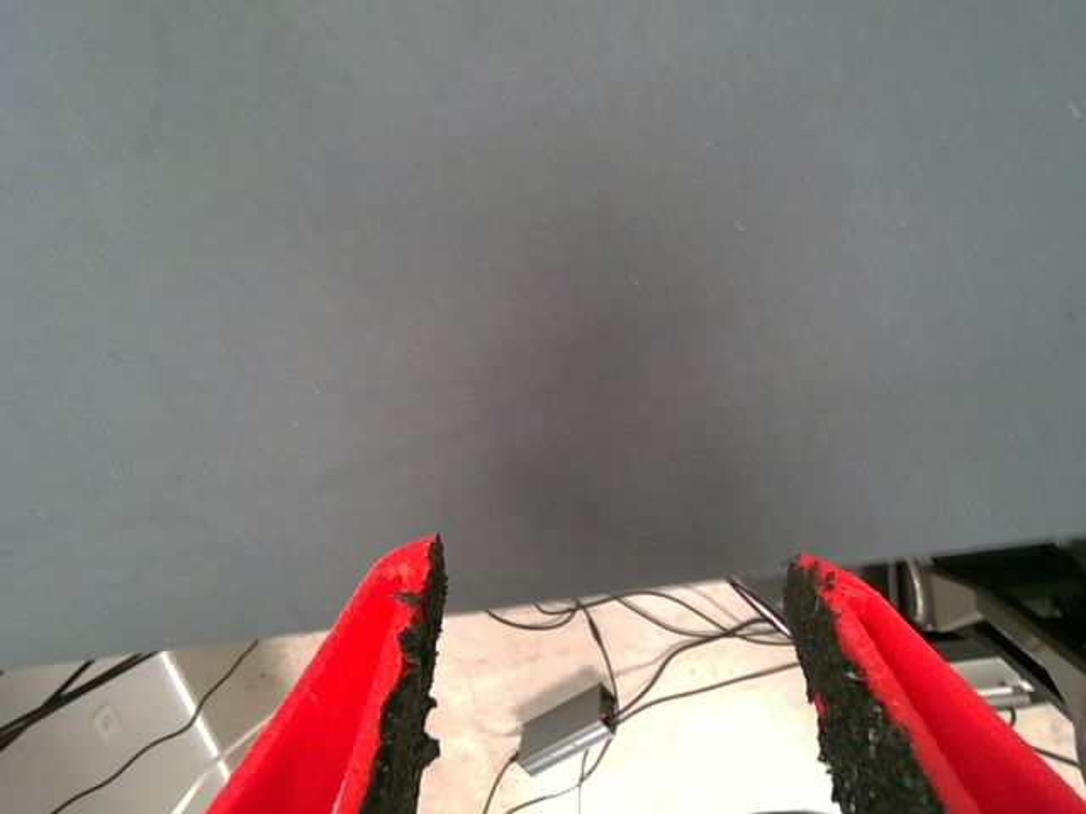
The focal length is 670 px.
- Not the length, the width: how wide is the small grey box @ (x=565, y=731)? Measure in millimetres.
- Roughly 109 millimetres.
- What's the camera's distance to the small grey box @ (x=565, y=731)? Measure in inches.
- About 55 inches.
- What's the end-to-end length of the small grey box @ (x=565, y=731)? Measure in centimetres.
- I make the small grey box @ (x=565, y=731) about 25 centimetres.
